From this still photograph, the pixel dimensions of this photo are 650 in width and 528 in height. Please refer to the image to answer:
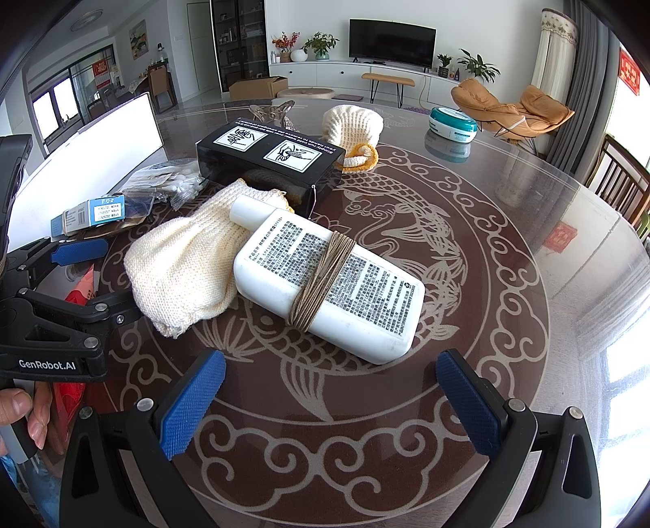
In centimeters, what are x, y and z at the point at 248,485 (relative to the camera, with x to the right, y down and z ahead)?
(-3.6, 9.2, 7.8)

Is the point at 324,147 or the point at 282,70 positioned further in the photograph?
the point at 282,70

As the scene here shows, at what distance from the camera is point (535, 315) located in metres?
0.125

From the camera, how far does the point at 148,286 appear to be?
9.2 centimetres

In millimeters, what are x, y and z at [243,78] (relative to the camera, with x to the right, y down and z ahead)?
(-1113, -2599, 2320)

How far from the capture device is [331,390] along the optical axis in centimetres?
10.7

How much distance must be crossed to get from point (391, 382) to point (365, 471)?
0.045 metres

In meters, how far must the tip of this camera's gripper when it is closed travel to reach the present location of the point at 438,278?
0.077

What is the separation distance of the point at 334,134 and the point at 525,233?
0.195 metres

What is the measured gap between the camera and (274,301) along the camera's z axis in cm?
10.2

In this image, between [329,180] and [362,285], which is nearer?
[362,285]

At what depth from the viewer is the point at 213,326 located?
0.125 m

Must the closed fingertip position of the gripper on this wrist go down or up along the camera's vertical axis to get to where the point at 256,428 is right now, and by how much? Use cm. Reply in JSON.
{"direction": "down", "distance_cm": 3.1}

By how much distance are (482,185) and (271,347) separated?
9.83 inches

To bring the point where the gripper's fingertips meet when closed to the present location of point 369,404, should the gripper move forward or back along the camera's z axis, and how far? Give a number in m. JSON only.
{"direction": "back", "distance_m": 0.027}

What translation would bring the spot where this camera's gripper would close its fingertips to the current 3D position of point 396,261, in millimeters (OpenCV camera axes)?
(41, -47, 21)

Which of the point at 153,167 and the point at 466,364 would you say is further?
the point at 153,167

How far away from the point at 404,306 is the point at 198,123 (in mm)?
474

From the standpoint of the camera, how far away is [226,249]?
0.387 ft

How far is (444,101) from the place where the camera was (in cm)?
180.5

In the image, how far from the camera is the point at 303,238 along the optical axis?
11.6 centimetres

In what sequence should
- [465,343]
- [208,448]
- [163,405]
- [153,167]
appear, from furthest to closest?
1. [153,167]
2. [465,343]
3. [208,448]
4. [163,405]

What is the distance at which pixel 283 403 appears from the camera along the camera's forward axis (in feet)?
0.336

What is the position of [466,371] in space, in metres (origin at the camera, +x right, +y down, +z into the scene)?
(0.055, 0.037, 0.085)

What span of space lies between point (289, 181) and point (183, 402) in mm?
134

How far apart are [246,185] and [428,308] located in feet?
0.457

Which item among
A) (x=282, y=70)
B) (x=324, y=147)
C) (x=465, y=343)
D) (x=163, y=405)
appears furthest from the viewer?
(x=282, y=70)
